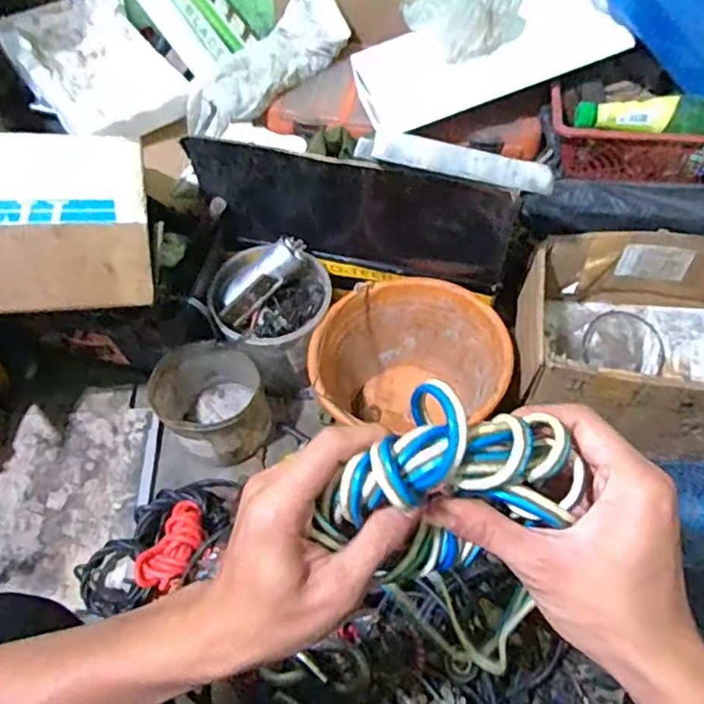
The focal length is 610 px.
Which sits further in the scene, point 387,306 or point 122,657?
point 387,306

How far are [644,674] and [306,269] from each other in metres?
0.680

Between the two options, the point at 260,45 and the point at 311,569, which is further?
the point at 260,45

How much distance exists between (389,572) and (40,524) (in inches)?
28.96

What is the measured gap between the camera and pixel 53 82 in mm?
839

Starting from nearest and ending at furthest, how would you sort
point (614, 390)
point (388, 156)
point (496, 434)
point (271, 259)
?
point (496, 434)
point (388, 156)
point (614, 390)
point (271, 259)

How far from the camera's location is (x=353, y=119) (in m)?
0.874

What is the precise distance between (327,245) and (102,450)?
455mm

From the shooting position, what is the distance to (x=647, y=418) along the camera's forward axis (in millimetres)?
768

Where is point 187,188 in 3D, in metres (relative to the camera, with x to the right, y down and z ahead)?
(-0.233, -0.231, 0.851)

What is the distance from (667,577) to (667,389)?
0.507 m

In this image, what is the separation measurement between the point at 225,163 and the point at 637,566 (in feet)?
2.213

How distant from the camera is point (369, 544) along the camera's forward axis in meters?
0.279

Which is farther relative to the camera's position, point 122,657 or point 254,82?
point 254,82

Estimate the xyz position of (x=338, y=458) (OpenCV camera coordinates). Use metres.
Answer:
(-0.006, 0.048, 0.274)

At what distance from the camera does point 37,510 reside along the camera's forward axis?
2.847ft

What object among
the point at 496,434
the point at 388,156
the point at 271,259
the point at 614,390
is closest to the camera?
the point at 496,434

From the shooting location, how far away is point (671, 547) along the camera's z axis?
0.880 ft

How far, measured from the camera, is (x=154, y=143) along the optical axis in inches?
35.02

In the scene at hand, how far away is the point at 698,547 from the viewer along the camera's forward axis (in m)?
0.661

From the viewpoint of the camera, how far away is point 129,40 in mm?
898

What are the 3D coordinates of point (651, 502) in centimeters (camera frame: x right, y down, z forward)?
(13.1, 6.6, 27.0)

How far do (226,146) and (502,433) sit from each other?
0.607 metres
